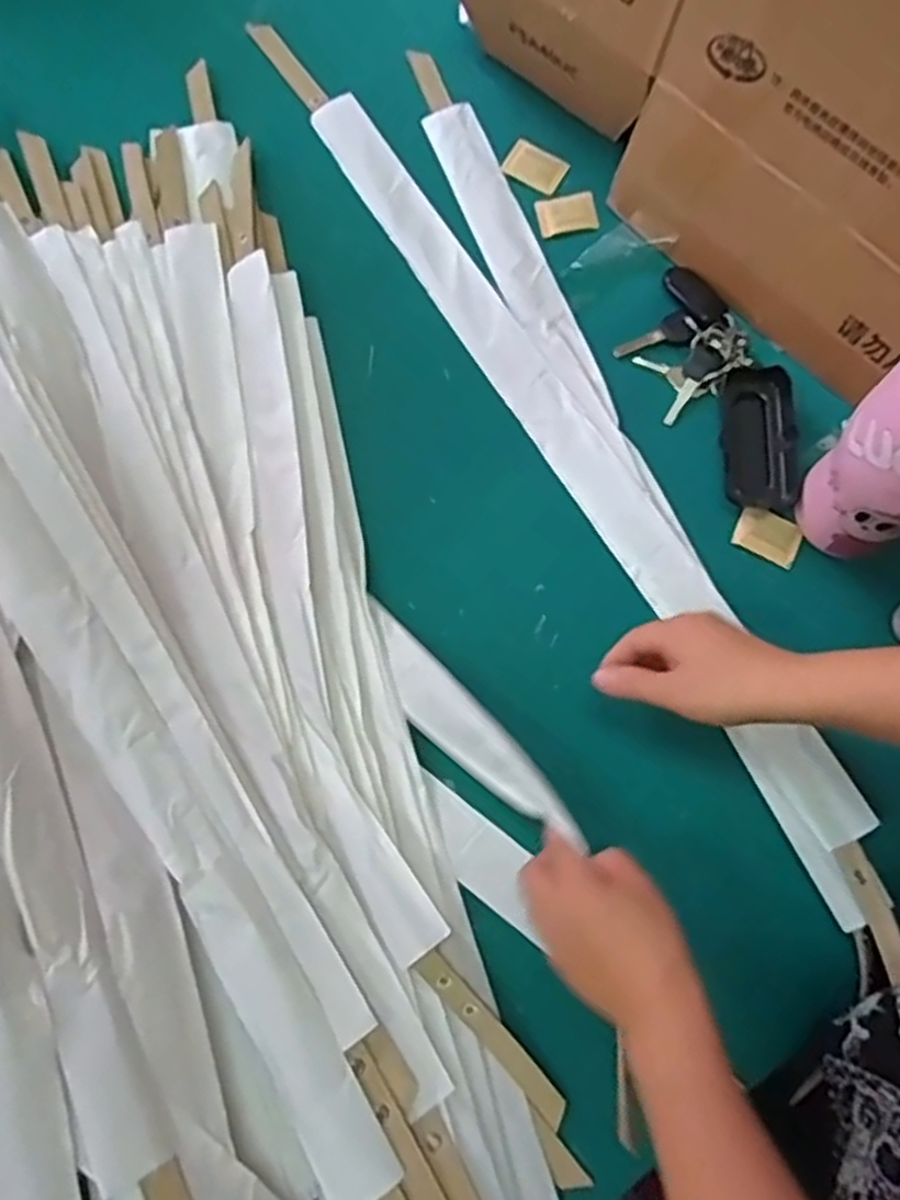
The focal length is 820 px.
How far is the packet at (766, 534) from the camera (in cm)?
60.0
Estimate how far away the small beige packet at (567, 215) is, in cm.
66.7
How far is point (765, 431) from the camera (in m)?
0.597
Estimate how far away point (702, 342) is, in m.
0.617
